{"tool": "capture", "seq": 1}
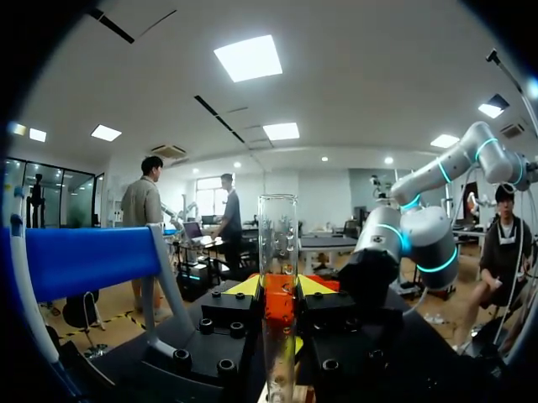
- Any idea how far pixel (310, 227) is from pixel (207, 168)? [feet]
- 11.5 feet
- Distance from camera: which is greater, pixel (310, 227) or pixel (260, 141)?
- pixel (310, 227)
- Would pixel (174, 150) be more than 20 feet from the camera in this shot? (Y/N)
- N
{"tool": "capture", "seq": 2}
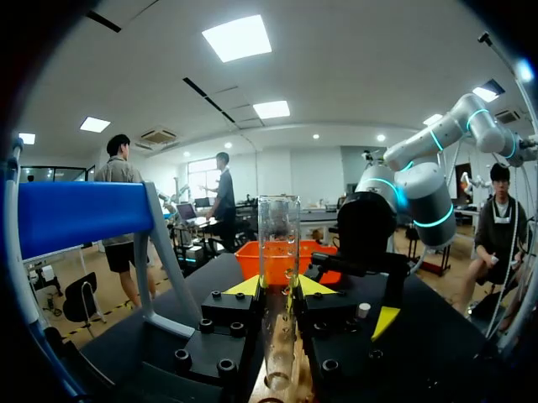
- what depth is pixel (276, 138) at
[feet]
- 14.2 feet
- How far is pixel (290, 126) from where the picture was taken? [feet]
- 11.9 feet
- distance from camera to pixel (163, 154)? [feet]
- 13.6 feet
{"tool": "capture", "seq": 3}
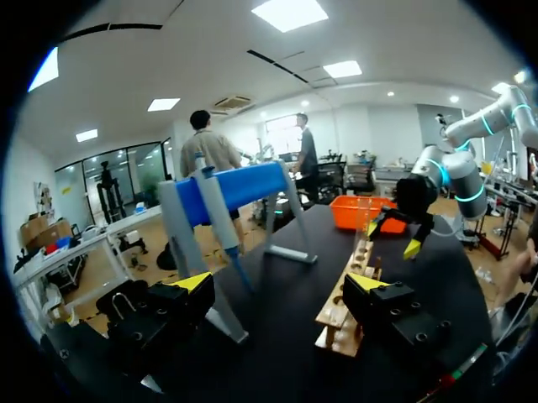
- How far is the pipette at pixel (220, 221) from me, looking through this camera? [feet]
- 0.8 feet
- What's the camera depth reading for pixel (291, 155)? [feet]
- 19.5 feet
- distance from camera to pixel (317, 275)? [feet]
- 1.3 feet
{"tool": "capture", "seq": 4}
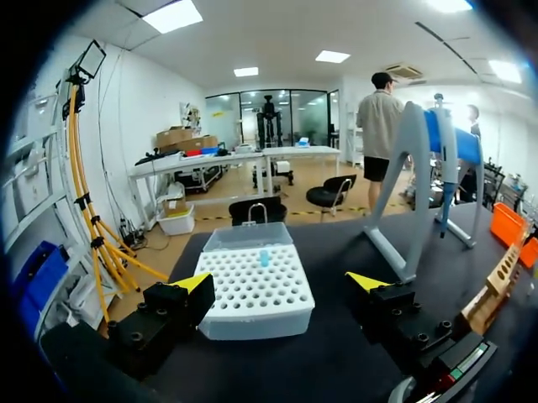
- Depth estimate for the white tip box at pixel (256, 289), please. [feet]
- 0.6 feet
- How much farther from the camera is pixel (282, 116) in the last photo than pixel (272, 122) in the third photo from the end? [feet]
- 5.4 feet
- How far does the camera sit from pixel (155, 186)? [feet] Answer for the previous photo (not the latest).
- 15.4 feet
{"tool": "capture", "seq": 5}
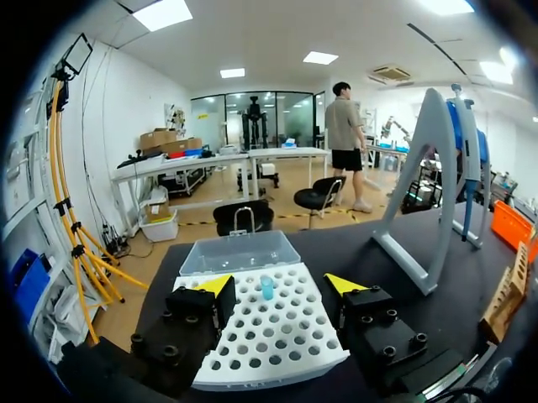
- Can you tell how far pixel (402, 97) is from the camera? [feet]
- 12.4 feet
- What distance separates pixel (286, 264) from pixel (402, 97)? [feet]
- 21.3 feet
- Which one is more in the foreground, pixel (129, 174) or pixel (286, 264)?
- pixel (286, 264)
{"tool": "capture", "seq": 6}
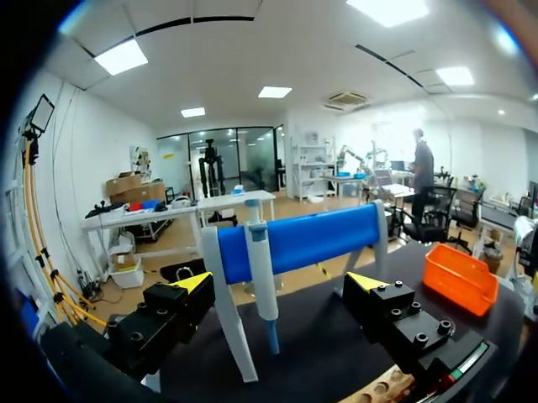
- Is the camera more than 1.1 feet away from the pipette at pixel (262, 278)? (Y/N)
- N
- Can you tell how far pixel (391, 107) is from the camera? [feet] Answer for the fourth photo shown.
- 3.2 feet
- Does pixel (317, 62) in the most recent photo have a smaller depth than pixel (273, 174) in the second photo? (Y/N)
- Y
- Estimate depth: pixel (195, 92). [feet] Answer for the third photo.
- 8.7 feet
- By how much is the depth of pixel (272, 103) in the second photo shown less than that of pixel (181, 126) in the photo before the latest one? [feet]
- 3.6 feet
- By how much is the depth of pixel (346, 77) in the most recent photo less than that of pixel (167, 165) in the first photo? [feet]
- 6.5 feet
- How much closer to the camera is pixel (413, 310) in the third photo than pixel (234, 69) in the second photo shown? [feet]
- 5.4 feet
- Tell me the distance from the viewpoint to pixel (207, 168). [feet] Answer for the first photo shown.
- 16.1 feet
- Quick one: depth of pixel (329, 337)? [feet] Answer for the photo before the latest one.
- 0.3 feet
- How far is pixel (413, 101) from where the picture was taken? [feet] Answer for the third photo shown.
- 10.1 feet
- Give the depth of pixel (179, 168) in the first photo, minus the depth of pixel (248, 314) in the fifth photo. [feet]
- 14.5 feet
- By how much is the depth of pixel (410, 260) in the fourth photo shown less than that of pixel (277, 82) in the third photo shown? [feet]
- 8.9 feet
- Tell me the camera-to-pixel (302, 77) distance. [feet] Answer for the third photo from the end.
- 13.8 feet
